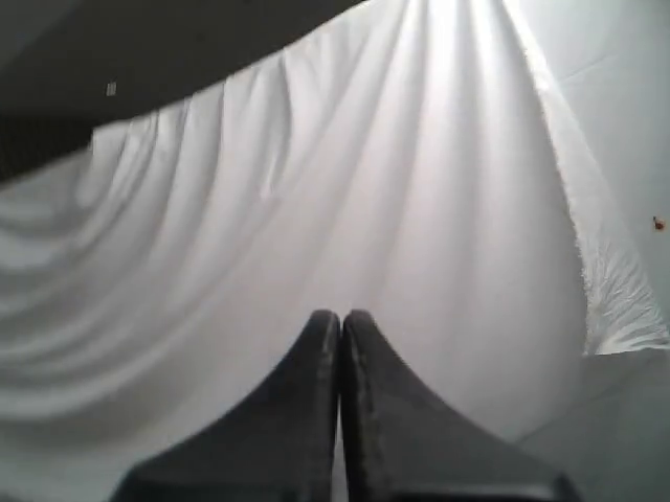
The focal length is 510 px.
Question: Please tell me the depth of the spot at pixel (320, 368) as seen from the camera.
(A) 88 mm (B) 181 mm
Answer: (A) 88 mm

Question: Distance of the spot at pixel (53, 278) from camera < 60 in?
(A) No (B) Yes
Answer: (B) Yes

